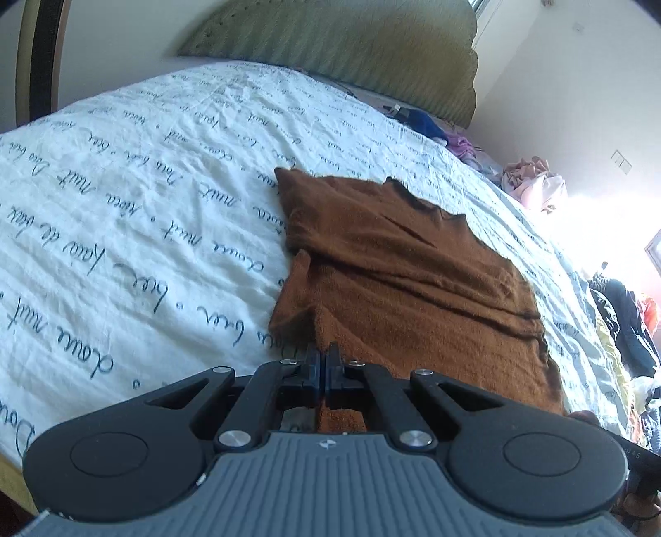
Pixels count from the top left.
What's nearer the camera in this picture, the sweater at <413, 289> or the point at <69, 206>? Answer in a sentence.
Of the sweater at <413, 289> and the point at <69, 206>, the lower depth value goes to the point at <69, 206>.
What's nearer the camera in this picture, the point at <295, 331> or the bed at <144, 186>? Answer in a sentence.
Of the point at <295, 331> and the bed at <144, 186>, the lower depth value goes to the point at <295, 331>.
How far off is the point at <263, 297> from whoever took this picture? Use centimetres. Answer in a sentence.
The point at <263, 297> is at a depth of 23.2 cm.
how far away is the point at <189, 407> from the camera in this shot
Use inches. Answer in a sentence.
In camera coordinates, the point at <189, 407> has a depth of 2.7 in.
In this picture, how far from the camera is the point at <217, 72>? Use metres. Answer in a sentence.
The estimated depth of the point at <217, 72> from the camera is 0.545 m.
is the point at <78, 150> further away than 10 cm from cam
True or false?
true
